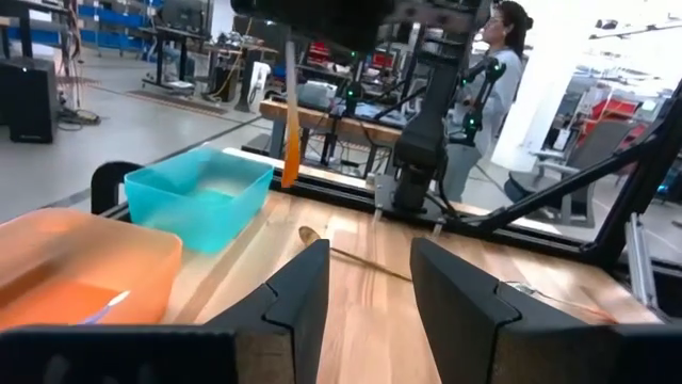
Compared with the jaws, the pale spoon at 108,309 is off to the left.
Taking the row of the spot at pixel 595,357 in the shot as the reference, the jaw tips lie above it.
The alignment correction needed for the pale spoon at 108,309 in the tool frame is 154 mm to the left and 81 mm down.
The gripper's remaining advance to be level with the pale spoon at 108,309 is 75 mm.
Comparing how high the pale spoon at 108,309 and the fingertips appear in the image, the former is lower.
